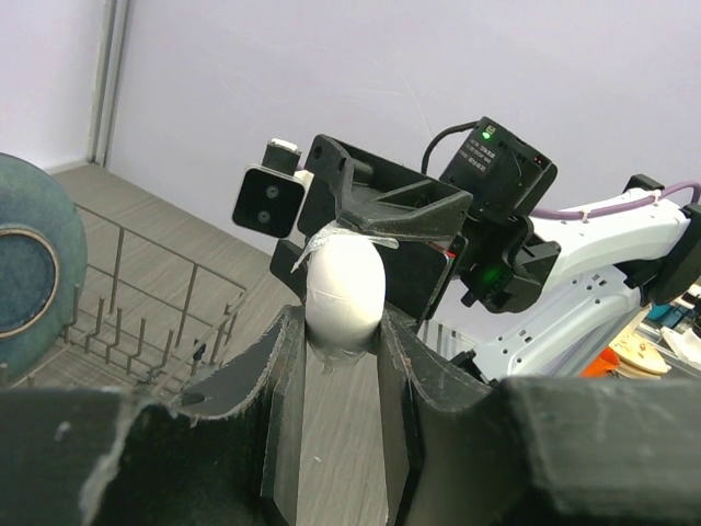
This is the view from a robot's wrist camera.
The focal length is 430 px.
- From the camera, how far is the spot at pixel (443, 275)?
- approximately 0.216 m
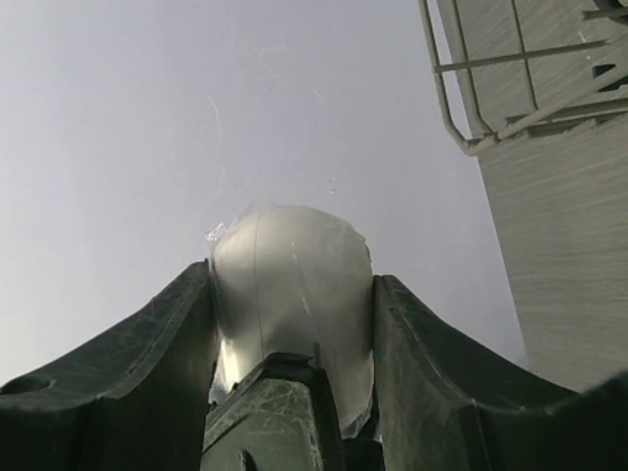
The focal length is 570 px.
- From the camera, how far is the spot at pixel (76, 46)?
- approximately 0.709 m
